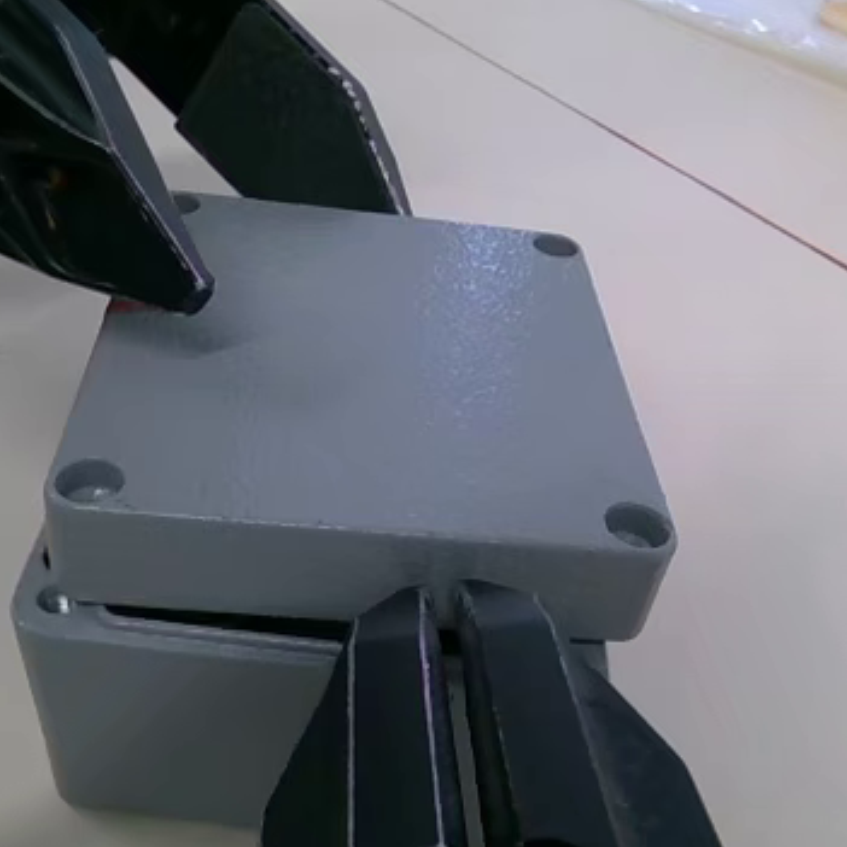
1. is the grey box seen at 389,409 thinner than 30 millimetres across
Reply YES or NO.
NO
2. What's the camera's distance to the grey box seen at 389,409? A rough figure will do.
I'd say 0.11 metres.
